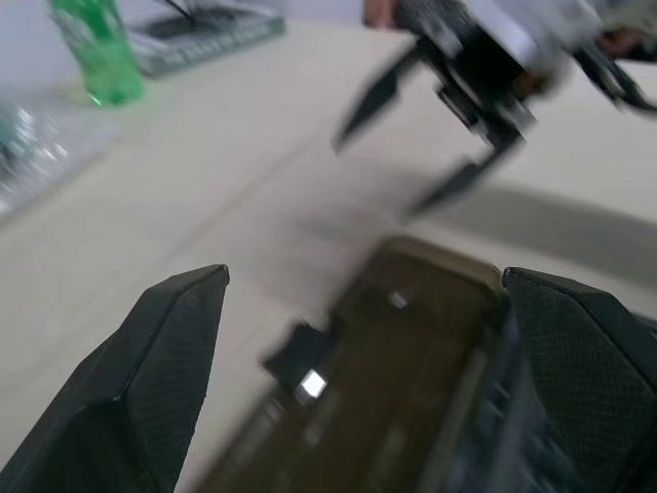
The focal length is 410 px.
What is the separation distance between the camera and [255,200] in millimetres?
322

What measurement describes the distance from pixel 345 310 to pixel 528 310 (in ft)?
0.500

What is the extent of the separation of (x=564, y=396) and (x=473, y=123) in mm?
185

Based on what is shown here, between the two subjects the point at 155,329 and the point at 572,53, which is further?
the point at 572,53

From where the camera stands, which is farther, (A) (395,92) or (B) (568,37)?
(A) (395,92)

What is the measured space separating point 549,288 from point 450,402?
12.6 cm

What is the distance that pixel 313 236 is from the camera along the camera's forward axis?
0.286 metres

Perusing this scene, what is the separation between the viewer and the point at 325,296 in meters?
0.247

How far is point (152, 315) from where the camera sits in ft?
0.226

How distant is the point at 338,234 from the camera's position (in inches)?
11.25

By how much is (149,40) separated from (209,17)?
0.372 ft

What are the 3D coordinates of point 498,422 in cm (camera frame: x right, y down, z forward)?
(7.5, 7.7, 17.8)

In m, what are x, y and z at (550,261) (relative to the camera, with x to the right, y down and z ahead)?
(0.139, 0.009, 0.254)

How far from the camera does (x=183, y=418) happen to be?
7.1cm

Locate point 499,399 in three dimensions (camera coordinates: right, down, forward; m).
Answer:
(0.078, 0.070, 0.185)

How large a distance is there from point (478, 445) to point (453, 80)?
178 millimetres

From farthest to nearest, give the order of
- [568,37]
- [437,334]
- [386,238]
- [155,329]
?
[386,238], [437,334], [568,37], [155,329]

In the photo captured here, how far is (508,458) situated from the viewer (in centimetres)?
16.7

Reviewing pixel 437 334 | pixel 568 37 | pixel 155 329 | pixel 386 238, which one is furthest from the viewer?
pixel 386 238

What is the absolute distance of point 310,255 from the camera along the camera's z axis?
0.273 metres

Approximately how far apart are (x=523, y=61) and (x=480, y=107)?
0.044 meters

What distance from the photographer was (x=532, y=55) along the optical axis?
0.172 meters

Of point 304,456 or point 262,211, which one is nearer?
point 304,456
